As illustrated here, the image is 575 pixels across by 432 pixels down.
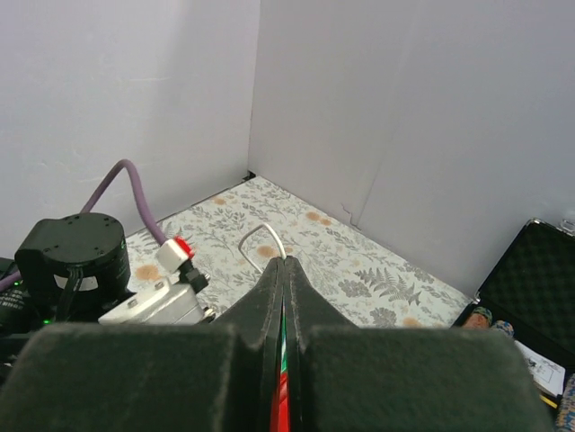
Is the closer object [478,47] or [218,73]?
[478,47]

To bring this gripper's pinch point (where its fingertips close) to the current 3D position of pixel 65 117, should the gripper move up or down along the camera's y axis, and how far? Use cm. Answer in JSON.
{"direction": "up", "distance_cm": 20.2}

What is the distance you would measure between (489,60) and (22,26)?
2.517ft

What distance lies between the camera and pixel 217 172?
1.03m

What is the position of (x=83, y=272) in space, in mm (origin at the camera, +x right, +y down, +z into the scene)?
(-142, 36, 243)

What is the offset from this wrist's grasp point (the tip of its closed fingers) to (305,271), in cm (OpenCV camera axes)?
(4.2, 9.7, 65.3)

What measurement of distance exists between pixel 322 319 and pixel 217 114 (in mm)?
906

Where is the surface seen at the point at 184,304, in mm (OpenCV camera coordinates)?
(-64, 53, 219)

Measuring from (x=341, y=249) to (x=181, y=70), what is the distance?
0.55m

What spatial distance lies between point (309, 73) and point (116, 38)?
0.43 metres

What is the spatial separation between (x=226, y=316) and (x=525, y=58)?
734mm

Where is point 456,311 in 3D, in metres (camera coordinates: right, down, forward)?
(0.372, 0.202, 0.772)

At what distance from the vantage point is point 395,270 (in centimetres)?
84.9

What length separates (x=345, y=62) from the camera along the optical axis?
0.80 meters

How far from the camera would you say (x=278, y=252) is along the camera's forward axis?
838 millimetres

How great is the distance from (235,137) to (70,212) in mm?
474

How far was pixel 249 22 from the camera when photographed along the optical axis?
85.0 centimetres

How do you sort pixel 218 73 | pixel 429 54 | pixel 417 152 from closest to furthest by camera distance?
pixel 429 54 < pixel 417 152 < pixel 218 73

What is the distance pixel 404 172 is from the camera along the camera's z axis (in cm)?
81.7

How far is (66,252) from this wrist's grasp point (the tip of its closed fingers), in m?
0.18

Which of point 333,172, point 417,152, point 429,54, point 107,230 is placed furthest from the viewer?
point 333,172

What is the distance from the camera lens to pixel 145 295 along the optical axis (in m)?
0.21

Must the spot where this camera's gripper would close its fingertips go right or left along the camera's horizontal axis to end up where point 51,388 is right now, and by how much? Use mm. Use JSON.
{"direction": "left", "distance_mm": 19}

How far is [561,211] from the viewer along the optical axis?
0.66 meters

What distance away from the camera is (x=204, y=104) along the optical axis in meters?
0.87

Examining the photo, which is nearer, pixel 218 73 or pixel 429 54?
pixel 429 54

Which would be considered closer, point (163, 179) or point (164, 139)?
point (164, 139)
